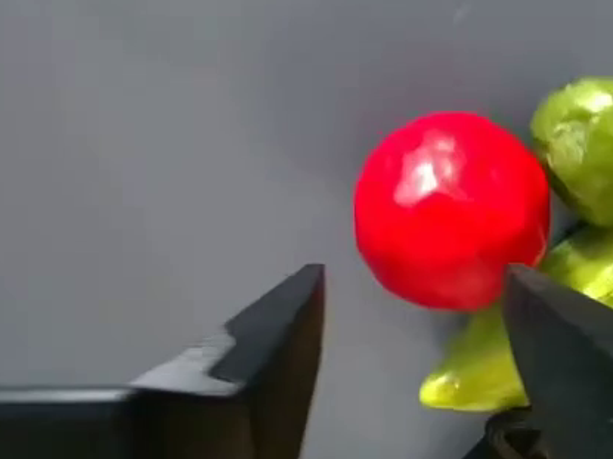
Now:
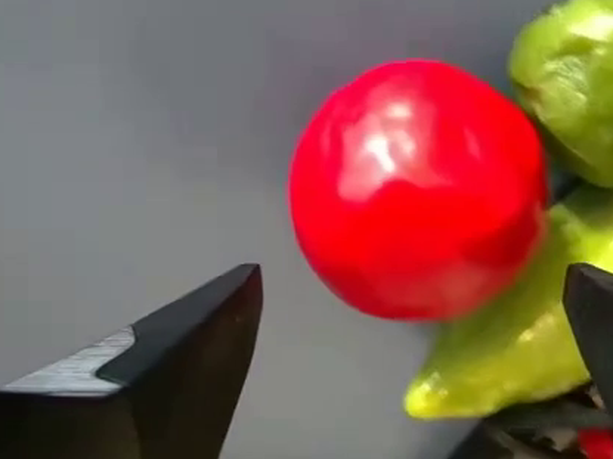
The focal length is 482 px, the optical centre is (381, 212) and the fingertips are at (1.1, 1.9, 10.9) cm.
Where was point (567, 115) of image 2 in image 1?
[569, 164]
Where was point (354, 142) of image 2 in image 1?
[410, 164]
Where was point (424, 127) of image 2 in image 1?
[462, 159]
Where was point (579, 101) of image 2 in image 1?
[578, 154]
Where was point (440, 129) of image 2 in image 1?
[472, 162]
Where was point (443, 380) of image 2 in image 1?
[455, 377]
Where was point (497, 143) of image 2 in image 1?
[512, 177]
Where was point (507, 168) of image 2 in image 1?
[518, 196]
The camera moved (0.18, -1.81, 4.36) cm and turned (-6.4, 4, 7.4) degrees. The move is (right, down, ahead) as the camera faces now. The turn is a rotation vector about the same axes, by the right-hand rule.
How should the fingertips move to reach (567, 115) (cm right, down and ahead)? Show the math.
Same point in image 1: (569, 164)
Lens distortion: small
Without the rotation = (569, 164) rotated by (6.4, -4, -7.4) degrees = (523, 89)
Shift in x = 523 - 567 = -44 px
Pixels from centre = 523 - 381 = 142 px
Depth = (focal length · move right - pixels from centre · move ahead) / shift = (482 · 0.18 - 142 · 4.36) / (-44) = (86.76 - 619.12) / (-44) = -532.36 / (-44) = 12.1 cm
Right of the camera = (x - centre x) · depth / focal length = (567 - 381) · 12.1 / 482 = 4.7 cm
Down from the camera = (y - centre y) · depth / focal length = (115 - 212) · 12.1 / 482 = -2.4 cm
Offset = (right, down, depth) - fingertips = (4.7, -2.4, 12.1) - (1.1, 1.9, 10.9) = (3.6, -4.3, 1.2) cm
If I closed now, would that point be between the fingertips? no
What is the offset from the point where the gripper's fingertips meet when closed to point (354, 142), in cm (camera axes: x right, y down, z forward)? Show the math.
Same point in image 1: (410, 164)
Lens distortion: small
Without the rotation = (410, 164) rotated by (6.4, -4, -7.4) degrees = (367, 108)
Shift in y = 108 - 142 = -34 px
Pixels from centre = 108 - 212 = -104 px
Depth = (focal length · move down - pixels from centre · move ahead) / shift = (482 · (-1.81) - (-104) · 4.36) / (-34) = (-872.42 - (-453.44)) / (-34) = -418.98 / (-34) = 12.3 cm
Right of the camera = (x - centre x) · depth / focal length = (354 - 381) · 12.3 / 482 = -0.7 cm
Down from the camera = (y - centre y) · depth / focal length = (142 - 212) · 12.3 / 482 = -1.8 cm
Offset = (right, down, depth) - fingertips = (-0.7, -1.8, 12.3) - (1.1, 1.9, 10.9) = (-1.8, -3.7, 1.4) cm
If I closed now, would that point be between the fingertips? no
